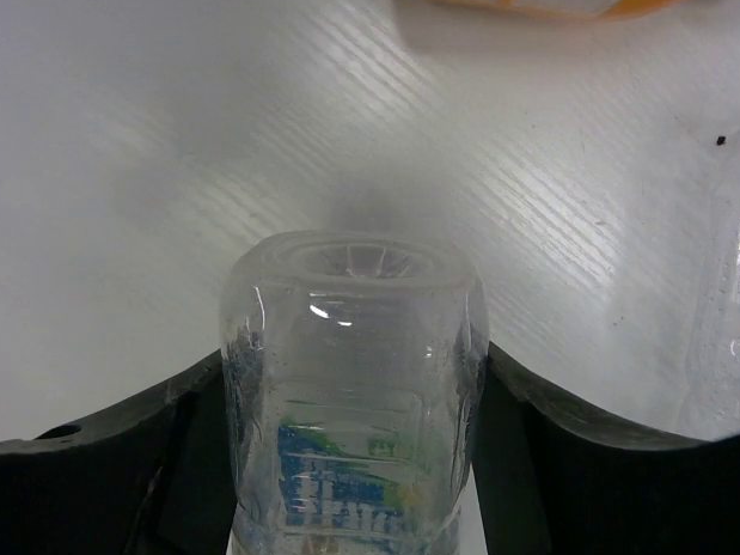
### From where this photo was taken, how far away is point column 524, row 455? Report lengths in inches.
3.2 in, roughly.

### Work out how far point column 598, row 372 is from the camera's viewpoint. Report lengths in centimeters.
Around 18.5 cm.

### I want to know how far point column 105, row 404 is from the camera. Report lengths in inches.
Roughly 7.8 in.

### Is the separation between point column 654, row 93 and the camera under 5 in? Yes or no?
no

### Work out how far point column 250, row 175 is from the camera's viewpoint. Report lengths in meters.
Estimated at 0.169 m.

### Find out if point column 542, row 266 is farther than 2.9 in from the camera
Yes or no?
yes

